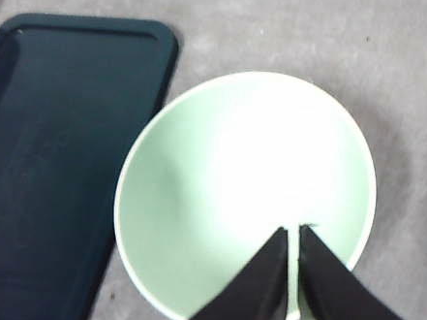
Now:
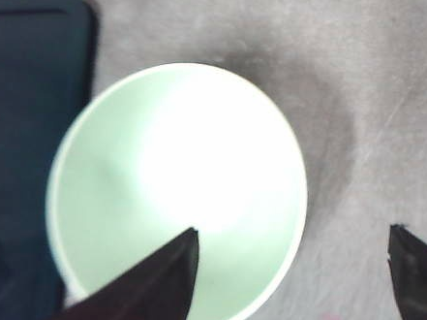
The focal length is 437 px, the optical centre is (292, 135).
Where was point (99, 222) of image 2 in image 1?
[153, 220]
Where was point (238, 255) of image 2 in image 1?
hidden
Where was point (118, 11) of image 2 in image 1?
[199, 42]
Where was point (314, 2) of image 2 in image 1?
[380, 52]
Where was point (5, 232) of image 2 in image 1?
[48, 227]
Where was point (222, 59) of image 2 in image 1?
hidden
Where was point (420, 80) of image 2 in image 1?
out of view
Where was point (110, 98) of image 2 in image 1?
[192, 100]
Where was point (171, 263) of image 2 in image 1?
on the gripper
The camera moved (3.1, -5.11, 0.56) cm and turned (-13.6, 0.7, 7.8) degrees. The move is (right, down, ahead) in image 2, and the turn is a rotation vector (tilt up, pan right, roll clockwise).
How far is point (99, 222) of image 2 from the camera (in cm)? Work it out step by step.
Match in image 1: (153, 220)
Lens distortion: small
Corrected for the turn = (153, 220) rotated by (13.6, -0.7, -7.8) degrees = (156, 134)
Parallax in y = 134 − 222 = -88 px
Pixels from centre = 134 − 135 = -1 px
Depth = (focal length × move down − pixels from centre × move ahead) ÷ parallax = (437 × (-5.11) − (-1) × 0.56) ÷ (-88) = (-2233.07 − (-0.56)) ÷ (-88) = -2232.51 ÷ (-88) = 25.4 cm
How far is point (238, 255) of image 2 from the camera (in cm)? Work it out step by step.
Match in image 1: hidden, so can't triangulate
Depth by eye ≈ 25.4 cm
